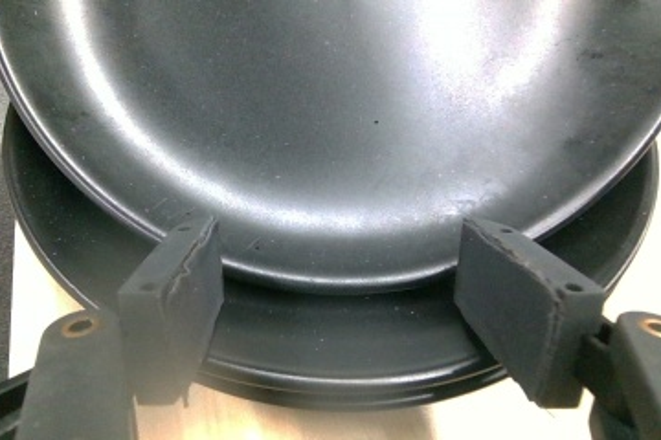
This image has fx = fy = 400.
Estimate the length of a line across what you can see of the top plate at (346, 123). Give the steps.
Real size ≈ 15.1 cm
Edges: (44, 146), (643, 146)
Size in the image = 643 - 44 = 599 px
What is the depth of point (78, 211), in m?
0.10
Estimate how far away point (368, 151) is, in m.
0.12
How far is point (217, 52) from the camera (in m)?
0.13
